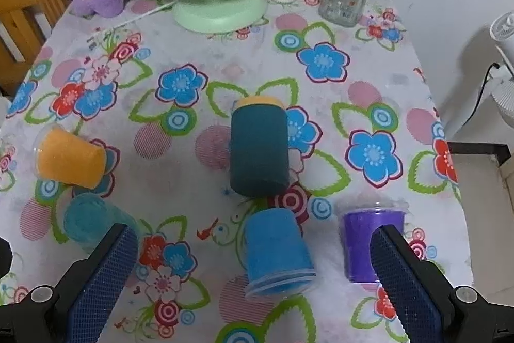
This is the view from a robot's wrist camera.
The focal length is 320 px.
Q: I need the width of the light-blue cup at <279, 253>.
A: 6.0 centimetres
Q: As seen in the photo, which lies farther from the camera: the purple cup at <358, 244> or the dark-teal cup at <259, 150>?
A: the dark-teal cup
